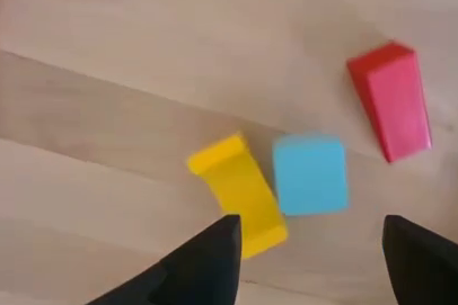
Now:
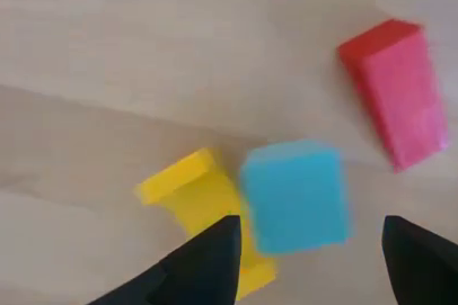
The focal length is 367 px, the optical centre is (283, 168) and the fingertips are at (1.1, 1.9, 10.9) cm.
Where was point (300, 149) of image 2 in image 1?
[314, 140]
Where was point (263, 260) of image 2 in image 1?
[278, 223]
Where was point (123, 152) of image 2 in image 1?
[171, 132]
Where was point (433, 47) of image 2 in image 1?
[423, 67]
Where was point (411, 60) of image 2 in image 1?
[404, 78]
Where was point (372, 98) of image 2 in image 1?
[373, 105]
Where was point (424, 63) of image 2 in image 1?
[415, 81]
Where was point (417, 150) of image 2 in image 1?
[406, 148]
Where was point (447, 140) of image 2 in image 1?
[431, 142]
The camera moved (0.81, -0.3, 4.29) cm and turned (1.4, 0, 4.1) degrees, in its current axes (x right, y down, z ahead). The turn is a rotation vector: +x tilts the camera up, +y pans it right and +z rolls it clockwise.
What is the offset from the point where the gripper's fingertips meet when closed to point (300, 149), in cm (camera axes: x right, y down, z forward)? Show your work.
In image 1: (314, 140)
Lens distortion: small
Without the rotation = (314, 140) rotated by (-1.4, 0, -4.1) degrees = (312, 147)
Shift in x = 312 - 300 = 12 px
Pixels from centre = 312 - 283 = 29 px
Depth = (focal length · move right - pixels from centre · move ahead) / shift = (367 · 0.81 - 29 · 4.29) / 12 = (297.27 - 124.41) / 12 = 172.86 / 12 = 14.4 cm
Right of the camera = (x - centre x) · depth / focal length = (300 - 283) · 14.4 / 367 = 0.7 cm
Down from the camera = (y - centre y) · depth / focal length = (149 - 168) · 14.4 / 367 = -0.7 cm
Offset = (right, down, depth) - fingertips = (0.7, -0.7, 14.4) - (1.1, 1.9, 10.9) = (-0.4, -2.6, 3.5) cm
Would closing now pinch that exact spot? no
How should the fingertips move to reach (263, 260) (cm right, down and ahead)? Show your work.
In image 1: (278, 223)
Lens distortion: small
Without the rotation = (278, 223) rotated by (-1.4, 0, -4.1) degrees = (282, 232)
Shift in y = 232 - 260 = -28 px
Pixels from centre = 232 - 168 = 64 px
Depth = (focal length · move down - pixels from centre · move ahead) / shift = (367 · (-0.3) - 64 · 4.29) / (-28) = (-110.1 - 274.56) / (-28) = -384.66 / (-28) = 13.7 cm
Right of the camera = (x - centre x) · depth / focal length = (263 - 283) · 13.7 / 367 = -0.7 cm
Down from the camera = (y - centre y) · depth / focal length = (260 - 168) · 13.7 / 367 = 3.4 cm
Offset = (right, down, depth) - fingertips = (-0.7, 3.4, 13.7) - (1.1, 1.9, 10.9) = (-1.8, 1.5, 2.8) cm
Would closing now pinch that exact spot? no
